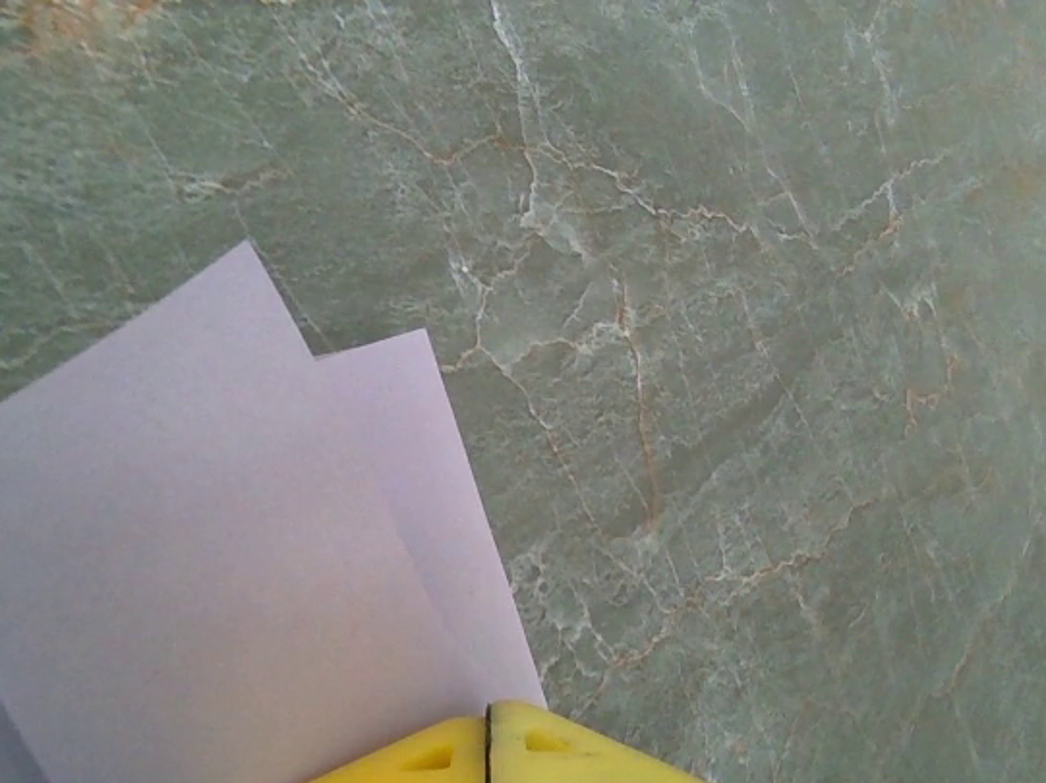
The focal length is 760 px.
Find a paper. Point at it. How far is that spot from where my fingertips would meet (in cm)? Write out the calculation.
Where the fingertips would meet: at (501, 747), depth ~ 9.4 cm
Paper: at (184, 658), depth ~ 7.6 cm
Ahead = object depth - fingertip depth = 7.6 - 9.4 = -1.8 cm
Right of the fingertips ~ -3.2 cm
Down from the fingertips ~ -1.5 cm
Total distance = sqrt(ahead**2 + right**2 + down**2) = sqrt((-1.8)**2 + (-3.2)**2 + (-1.5)**2) = 4.0 cm
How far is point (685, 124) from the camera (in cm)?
14.7
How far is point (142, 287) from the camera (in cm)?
8.0
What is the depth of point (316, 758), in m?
0.083
